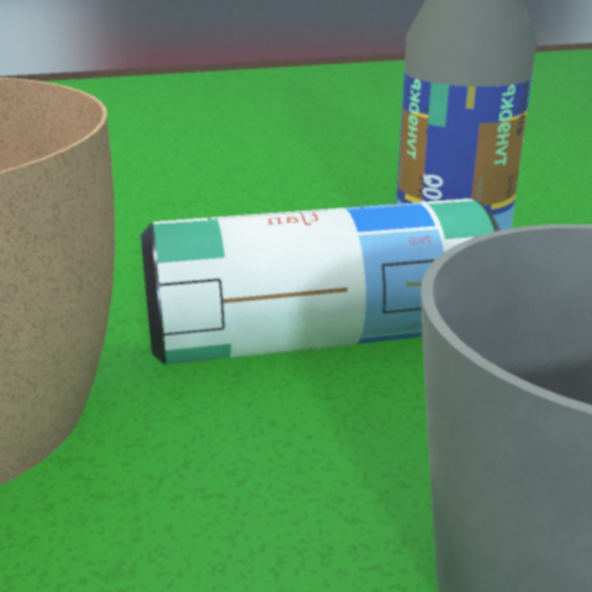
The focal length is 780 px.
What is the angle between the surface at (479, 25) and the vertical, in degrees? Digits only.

26

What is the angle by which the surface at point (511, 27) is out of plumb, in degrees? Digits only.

26

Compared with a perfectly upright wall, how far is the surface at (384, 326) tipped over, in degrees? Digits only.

22

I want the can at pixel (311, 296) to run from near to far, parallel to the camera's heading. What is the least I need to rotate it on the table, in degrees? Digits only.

78

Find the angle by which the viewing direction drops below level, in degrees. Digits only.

27

